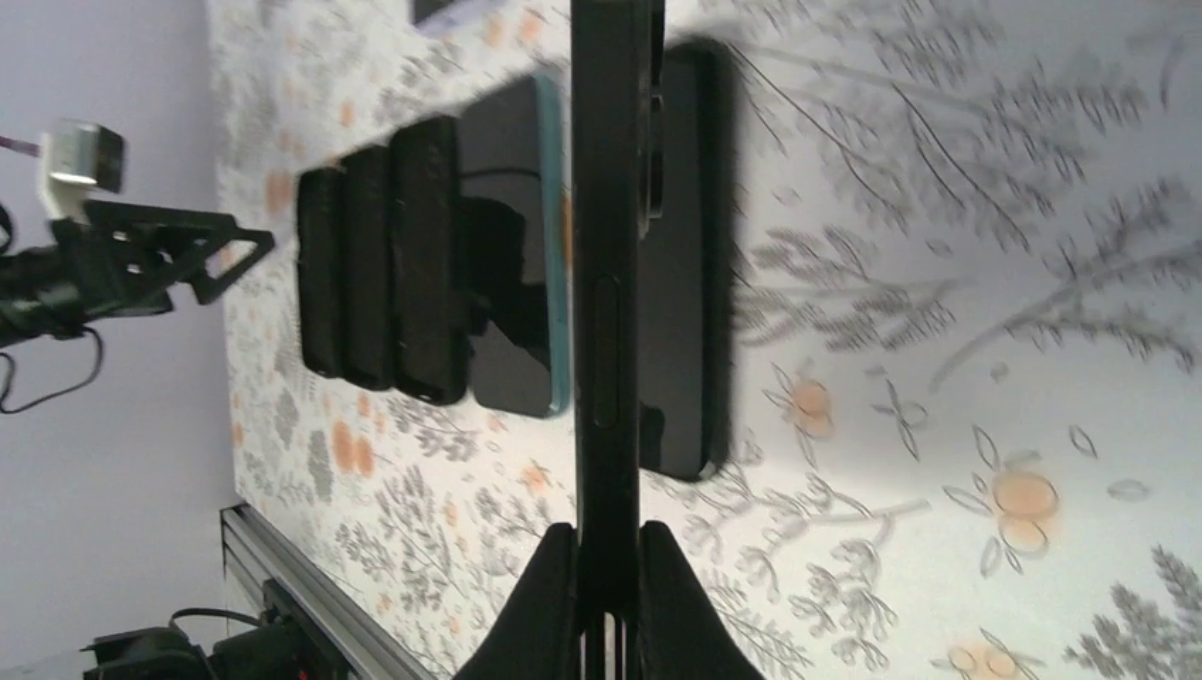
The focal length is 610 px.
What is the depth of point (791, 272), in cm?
18.4
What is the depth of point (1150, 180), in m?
0.12
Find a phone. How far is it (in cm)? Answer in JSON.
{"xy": [510, 133], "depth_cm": 26.4}
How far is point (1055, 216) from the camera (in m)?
0.14
